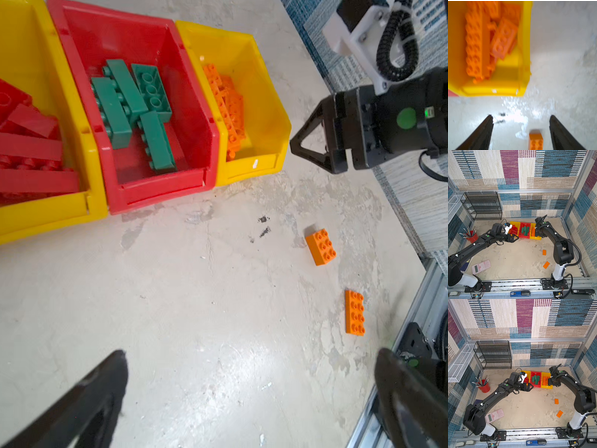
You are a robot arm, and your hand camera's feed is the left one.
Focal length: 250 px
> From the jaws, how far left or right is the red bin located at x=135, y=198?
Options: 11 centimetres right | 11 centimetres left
11 centimetres left
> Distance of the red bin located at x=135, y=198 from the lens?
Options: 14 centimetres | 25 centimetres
25 centimetres
